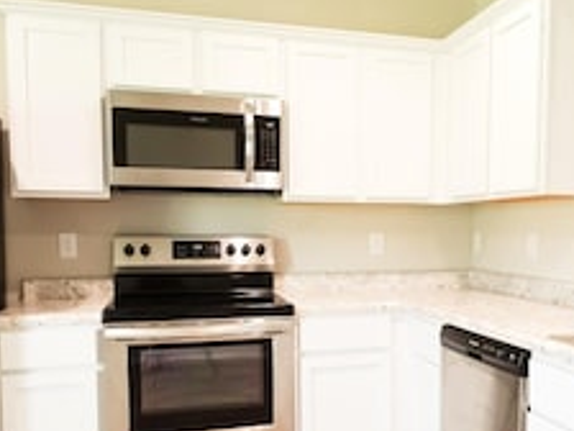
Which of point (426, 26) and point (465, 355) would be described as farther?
point (426, 26)

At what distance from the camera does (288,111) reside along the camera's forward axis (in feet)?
10.4

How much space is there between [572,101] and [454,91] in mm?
830

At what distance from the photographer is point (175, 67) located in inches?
122

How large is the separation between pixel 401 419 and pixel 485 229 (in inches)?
48.9

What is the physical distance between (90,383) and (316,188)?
4.48 ft

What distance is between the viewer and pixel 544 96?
2.39 meters

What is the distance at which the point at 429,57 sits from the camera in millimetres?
3329

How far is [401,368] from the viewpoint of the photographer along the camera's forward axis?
9.45 feet

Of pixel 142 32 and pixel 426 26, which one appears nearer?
pixel 142 32

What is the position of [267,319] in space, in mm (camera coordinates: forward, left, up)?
(2721, 60, -455)

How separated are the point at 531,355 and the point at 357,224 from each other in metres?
1.73

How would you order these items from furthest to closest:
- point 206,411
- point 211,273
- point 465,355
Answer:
point 211,273 → point 206,411 → point 465,355

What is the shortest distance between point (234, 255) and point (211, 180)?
0.44 meters

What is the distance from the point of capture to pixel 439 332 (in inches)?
101

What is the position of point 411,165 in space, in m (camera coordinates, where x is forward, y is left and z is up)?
(3.31, -0.68, 0.25)

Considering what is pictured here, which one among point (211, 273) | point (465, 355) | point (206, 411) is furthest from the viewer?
point (211, 273)

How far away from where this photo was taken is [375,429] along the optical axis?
2.85 m

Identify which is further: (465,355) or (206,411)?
(206,411)

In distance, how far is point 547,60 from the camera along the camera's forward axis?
2377 mm

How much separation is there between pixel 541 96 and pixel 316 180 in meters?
1.19

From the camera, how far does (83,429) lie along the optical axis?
2630mm

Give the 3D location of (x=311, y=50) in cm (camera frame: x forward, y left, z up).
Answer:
(321, -15, 79)
